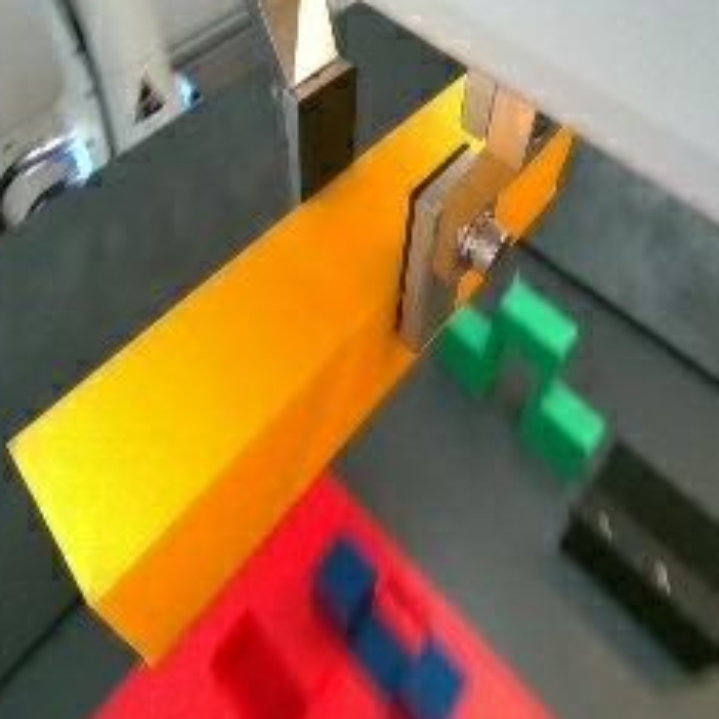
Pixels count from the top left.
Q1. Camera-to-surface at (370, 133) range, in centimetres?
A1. 55.4 centimeters.

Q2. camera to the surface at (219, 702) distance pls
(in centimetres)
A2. 30.4 centimeters.

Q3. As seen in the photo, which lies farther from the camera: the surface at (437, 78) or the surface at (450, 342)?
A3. The surface at (437, 78).

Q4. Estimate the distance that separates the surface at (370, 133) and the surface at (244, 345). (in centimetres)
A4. 46.6 centimeters.

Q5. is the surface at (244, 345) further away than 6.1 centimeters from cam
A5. Yes.

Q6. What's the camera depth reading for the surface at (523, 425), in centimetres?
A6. 46.5 centimeters.

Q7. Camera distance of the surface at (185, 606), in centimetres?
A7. 12.8 centimeters.

